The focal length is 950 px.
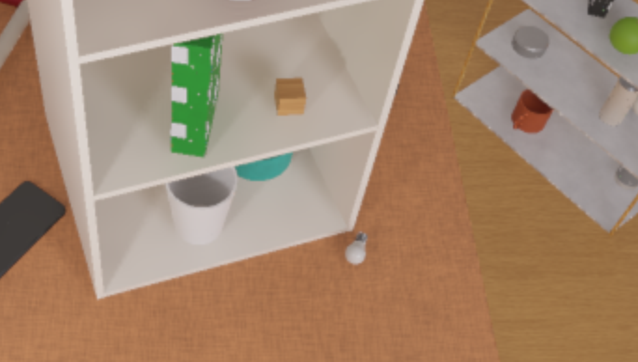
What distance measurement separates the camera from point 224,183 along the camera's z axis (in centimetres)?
116.4

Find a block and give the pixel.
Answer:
[290, 96]

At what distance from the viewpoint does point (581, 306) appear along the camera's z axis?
228.4 cm

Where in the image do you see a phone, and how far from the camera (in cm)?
(4, 236), 115.5 cm

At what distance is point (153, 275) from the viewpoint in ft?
3.786

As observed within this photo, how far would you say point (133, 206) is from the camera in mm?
1204

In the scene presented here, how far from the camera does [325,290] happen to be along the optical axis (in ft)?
3.893

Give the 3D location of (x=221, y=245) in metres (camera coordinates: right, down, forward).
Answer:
(-0.124, 0.081, 1.191)

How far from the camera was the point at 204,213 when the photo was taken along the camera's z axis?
110.5 centimetres

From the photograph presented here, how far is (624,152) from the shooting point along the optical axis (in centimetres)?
227.1

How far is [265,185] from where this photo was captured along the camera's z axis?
1250 millimetres

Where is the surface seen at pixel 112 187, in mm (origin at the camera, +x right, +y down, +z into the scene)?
(-213, 7, 962)
